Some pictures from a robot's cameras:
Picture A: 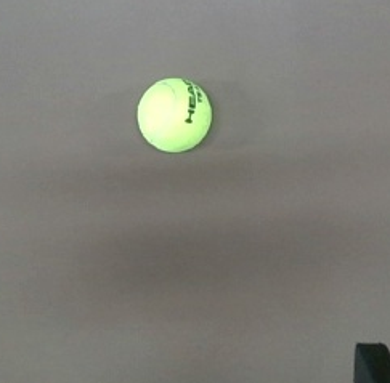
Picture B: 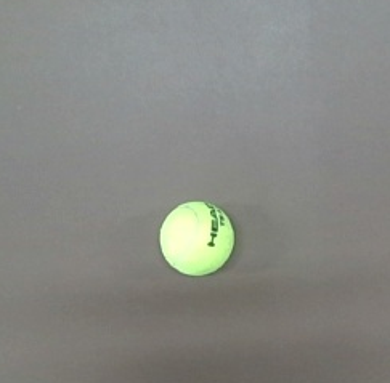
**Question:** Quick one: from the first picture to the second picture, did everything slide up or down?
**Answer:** down

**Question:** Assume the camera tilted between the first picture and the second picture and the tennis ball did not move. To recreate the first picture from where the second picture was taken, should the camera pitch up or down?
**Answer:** down

